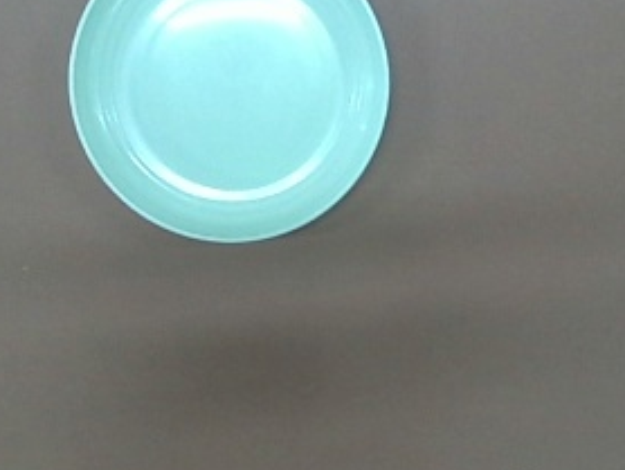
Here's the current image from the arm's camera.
Query: Give me the depth of the spot at pixel (297, 102). [inches]
Result: Around 22 inches
Query: Camera-to-green plate at (230, 82) range? [inches]
Result: Around 21 inches
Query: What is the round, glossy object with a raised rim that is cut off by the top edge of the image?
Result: A plate or shallow dish
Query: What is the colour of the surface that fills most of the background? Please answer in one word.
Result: Grey
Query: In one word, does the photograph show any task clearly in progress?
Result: No
Query: How far is the green plate at (230, 82) located from the spot at pixel (297, 102)? [inches]
Result: Around 2 inches
Query: Guess how far the spot at pixel (333, 79) is from the lens. [inches]
Result: Around 21 inches
